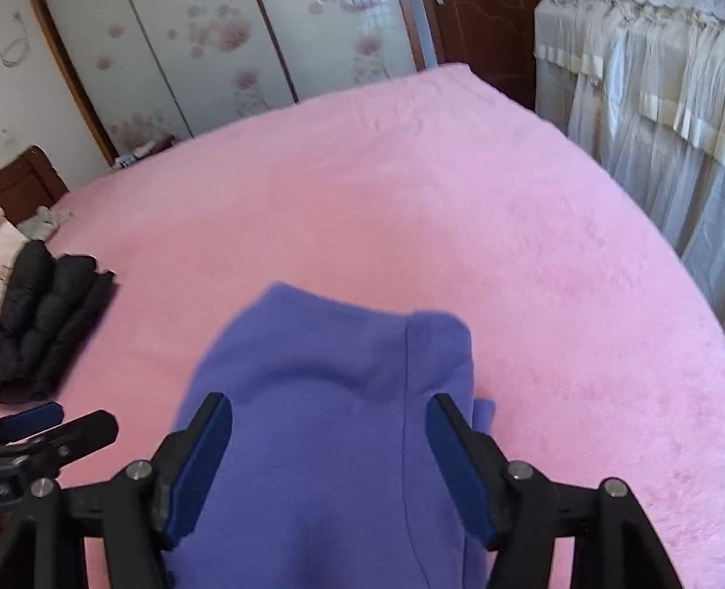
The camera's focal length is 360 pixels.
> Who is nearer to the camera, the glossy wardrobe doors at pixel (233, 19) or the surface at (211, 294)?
The surface at (211, 294)
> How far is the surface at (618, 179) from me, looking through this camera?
82.7 cm
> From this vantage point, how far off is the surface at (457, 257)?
37.9 cm
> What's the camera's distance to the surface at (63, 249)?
83.1 cm
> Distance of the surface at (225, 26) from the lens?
133.3 cm
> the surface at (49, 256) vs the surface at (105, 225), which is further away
The surface at (105, 225)
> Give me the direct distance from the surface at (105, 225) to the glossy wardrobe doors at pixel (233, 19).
129.4 cm
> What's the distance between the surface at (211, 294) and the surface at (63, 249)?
84.5 cm
